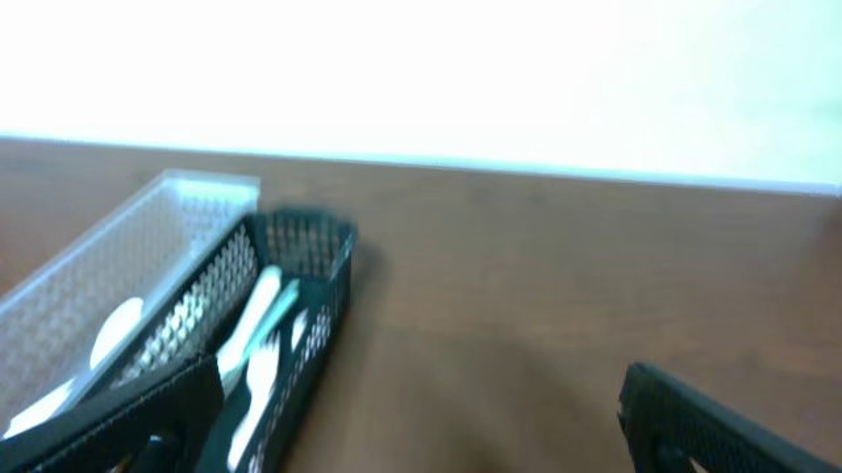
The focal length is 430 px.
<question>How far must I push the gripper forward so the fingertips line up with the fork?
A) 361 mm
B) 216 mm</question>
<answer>B)</answer>
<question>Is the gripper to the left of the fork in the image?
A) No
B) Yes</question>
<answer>A)</answer>
